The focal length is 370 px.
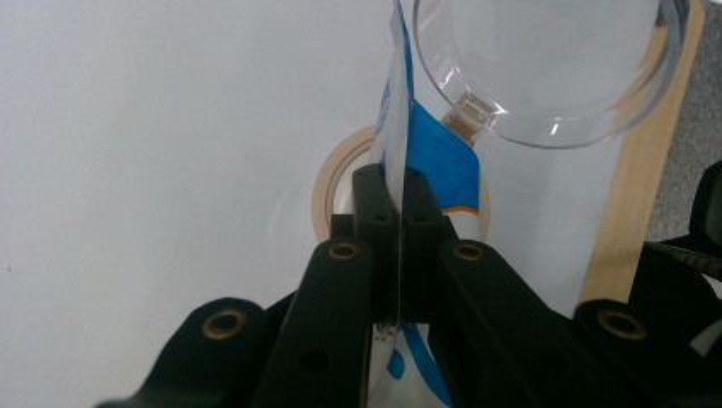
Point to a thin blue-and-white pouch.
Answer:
(397, 160)

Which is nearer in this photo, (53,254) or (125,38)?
(53,254)

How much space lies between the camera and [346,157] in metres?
0.167

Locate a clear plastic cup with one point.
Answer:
(545, 68)

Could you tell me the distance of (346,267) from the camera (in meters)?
0.074

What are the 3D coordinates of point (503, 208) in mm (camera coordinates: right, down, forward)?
(100, 3, 259)

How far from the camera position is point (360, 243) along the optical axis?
0.270ft

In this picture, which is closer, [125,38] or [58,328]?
[58,328]

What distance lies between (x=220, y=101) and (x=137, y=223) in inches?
4.09

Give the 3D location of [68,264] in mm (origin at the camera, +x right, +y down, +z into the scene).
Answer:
(-200, 41, 251)

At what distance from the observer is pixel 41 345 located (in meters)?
0.244

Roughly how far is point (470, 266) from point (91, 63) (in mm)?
316

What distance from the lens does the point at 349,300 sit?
0.064 metres

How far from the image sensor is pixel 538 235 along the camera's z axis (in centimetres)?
25.7

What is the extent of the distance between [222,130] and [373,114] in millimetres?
109

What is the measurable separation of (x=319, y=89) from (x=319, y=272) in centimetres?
22.0

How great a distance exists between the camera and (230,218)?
0.839 ft

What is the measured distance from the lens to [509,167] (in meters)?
0.263

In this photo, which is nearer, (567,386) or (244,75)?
(567,386)
